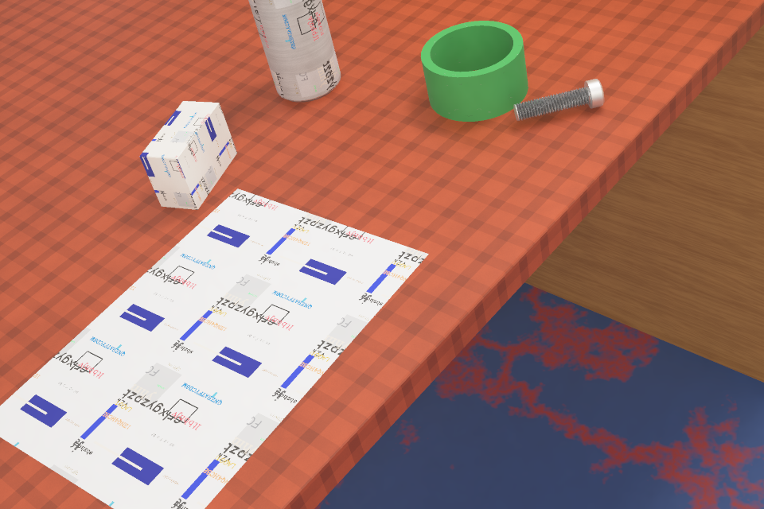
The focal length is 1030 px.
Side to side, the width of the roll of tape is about 89 mm.
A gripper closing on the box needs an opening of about 96 mm.
